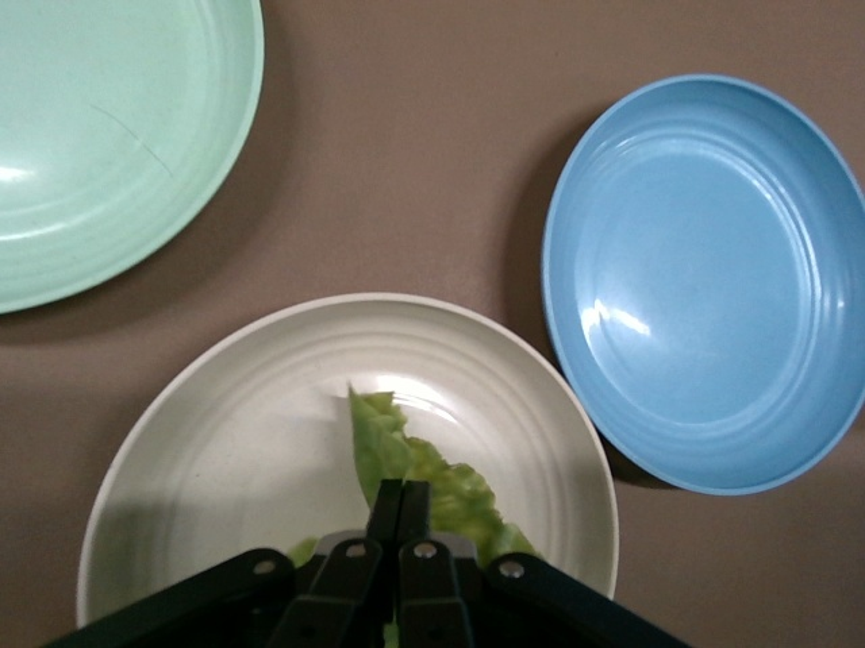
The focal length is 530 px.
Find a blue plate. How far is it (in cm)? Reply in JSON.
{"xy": [704, 236], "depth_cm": 26.8}
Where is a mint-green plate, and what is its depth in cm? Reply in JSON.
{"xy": [130, 95], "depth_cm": 19.3}
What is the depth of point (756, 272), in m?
0.276
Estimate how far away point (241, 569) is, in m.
0.110
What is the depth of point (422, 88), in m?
0.232
